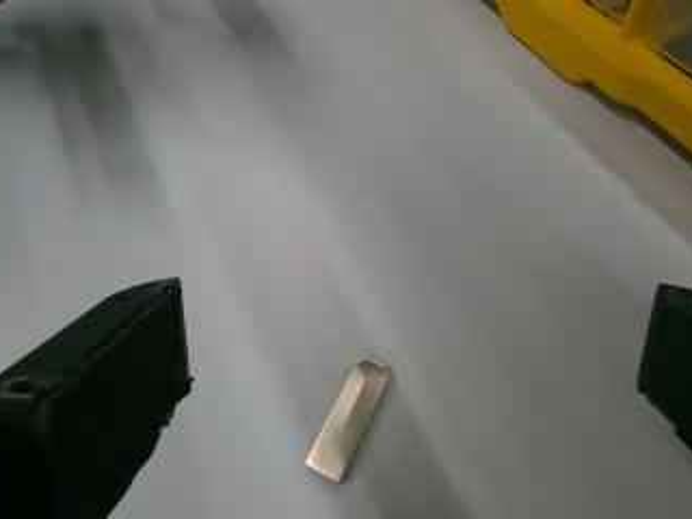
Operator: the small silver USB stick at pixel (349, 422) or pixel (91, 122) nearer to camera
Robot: the small silver USB stick at pixel (349, 422)
